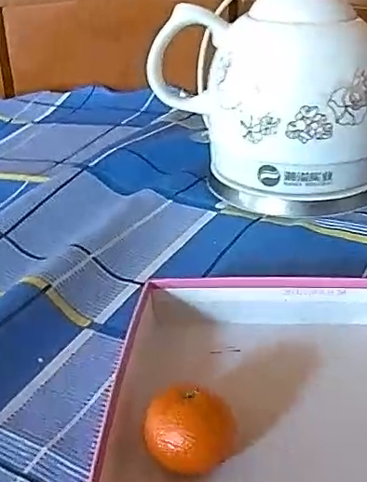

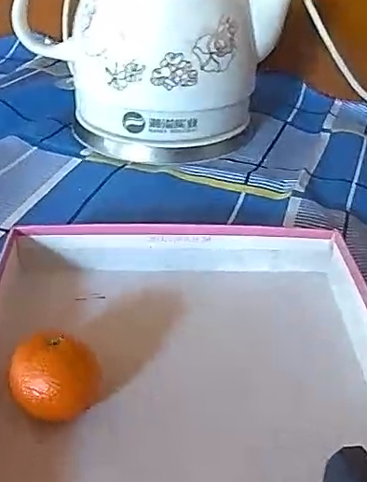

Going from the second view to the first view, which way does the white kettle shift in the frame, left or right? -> Right.
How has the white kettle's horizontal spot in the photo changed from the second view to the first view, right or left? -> Right.
